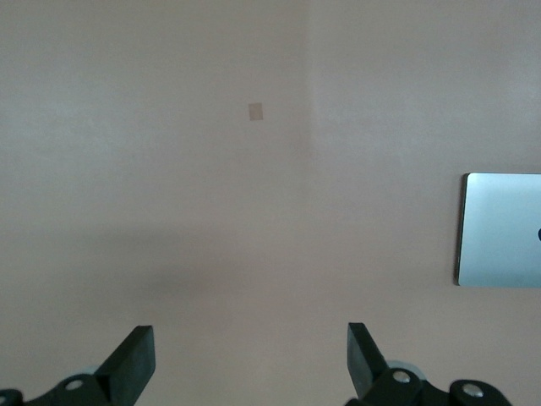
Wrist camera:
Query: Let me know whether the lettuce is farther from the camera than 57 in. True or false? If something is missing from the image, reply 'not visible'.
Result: not visible
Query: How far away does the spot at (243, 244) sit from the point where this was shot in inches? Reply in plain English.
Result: About 23.8 in from the camera.
